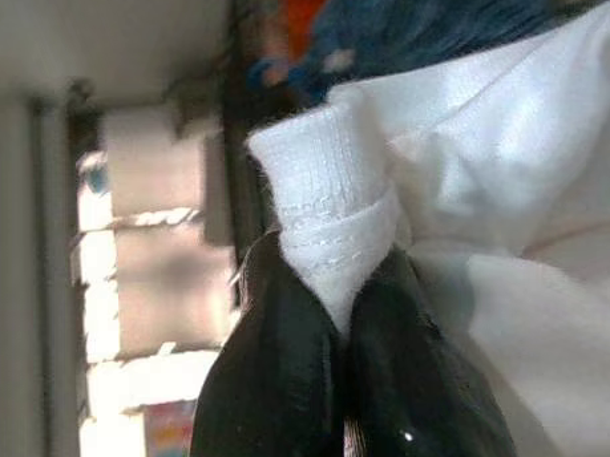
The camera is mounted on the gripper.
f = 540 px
* **closer to viewer the point at column 371, row 11 vs the point at column 334, row 249:** The point at column 334, row 249.
* **the point at column 297, row 292 depth from viewpoint:** 2.6 in.
* **distance from camera to the point at column 469, row 11:** 31.5 in.
* **the point at column 334, row 249 to the point at column 297, row 292 straight line:** 0.3 in.
* **the point at column 370, row 199 distance to camera:** 2.7 in.
* **3D dist the point at column 370, row 199 to the point at column 436, row 241:** 1.1 in.
* **measured distance the point at column 513, row 360 to the point at column 469, row 11:** 32.3 in.
